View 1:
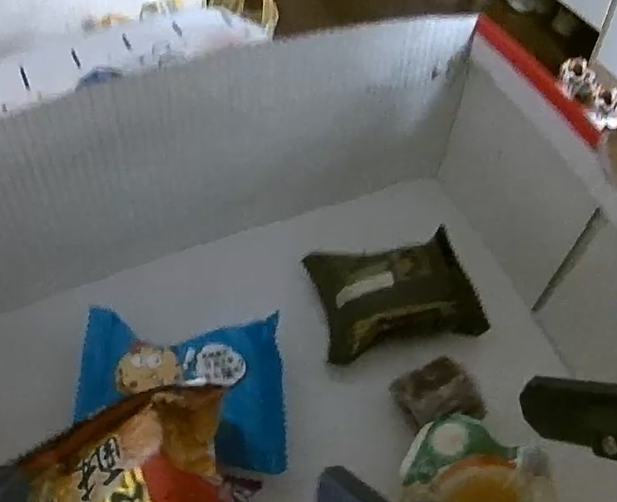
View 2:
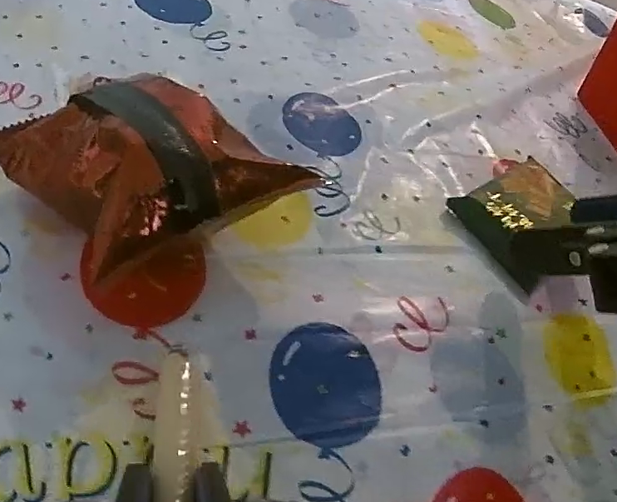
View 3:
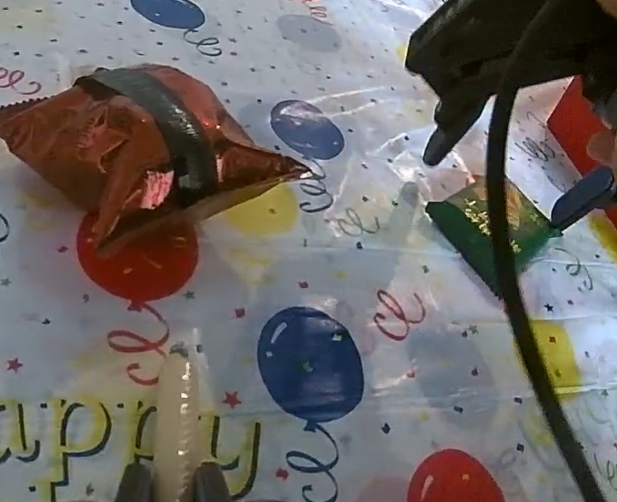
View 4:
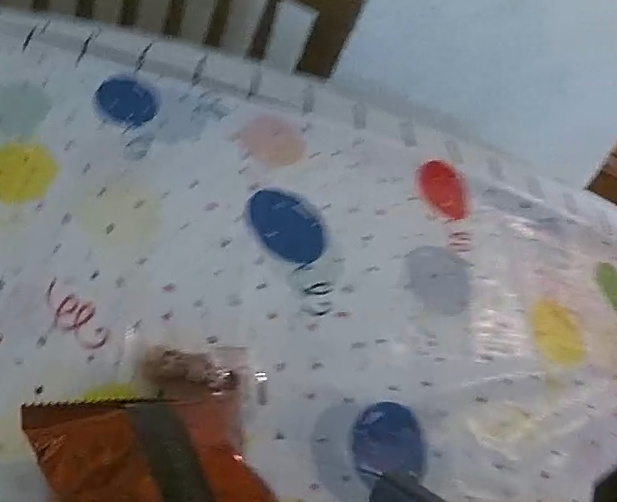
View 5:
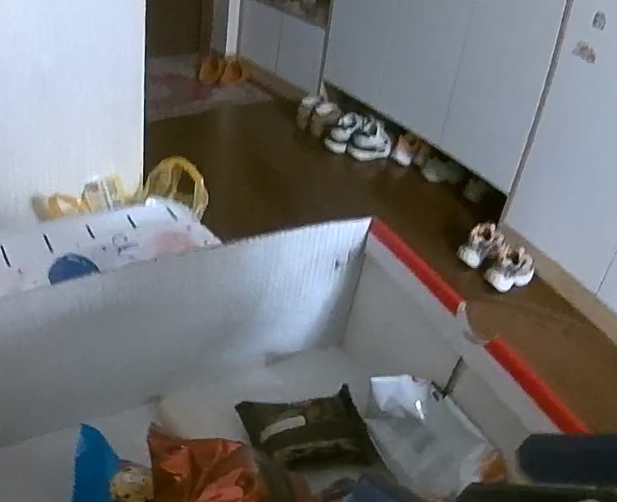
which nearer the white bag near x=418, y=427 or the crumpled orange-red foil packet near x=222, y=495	crumpled orange-red foil packet
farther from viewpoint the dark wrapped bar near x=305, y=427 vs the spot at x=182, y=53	spot at x=182, y=53
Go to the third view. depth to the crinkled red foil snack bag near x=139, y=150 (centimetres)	18.4
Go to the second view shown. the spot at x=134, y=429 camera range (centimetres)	17.0
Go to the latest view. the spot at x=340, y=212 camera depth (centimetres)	204.1
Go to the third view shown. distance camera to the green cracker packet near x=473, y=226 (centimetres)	28.5
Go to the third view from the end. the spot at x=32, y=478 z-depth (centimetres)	14.7
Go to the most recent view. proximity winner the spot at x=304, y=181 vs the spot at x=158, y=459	spot at x=158, y=459
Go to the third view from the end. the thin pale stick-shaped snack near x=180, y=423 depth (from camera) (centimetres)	13.3
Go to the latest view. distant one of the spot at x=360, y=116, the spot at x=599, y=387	spot at x=360, y=116
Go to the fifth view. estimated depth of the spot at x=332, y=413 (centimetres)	35.5
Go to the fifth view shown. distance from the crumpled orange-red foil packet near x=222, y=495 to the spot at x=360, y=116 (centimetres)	231.7
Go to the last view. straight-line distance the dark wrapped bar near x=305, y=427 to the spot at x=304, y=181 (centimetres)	186.2
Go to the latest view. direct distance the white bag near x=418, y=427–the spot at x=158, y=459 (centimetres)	16.1
